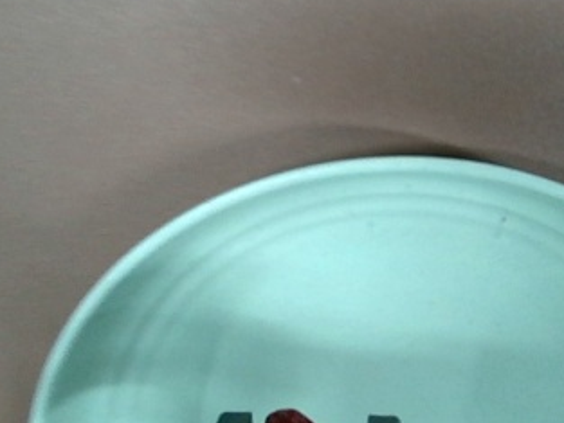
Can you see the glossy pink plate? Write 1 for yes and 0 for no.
0

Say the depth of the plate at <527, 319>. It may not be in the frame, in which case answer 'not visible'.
around 18.0 cm

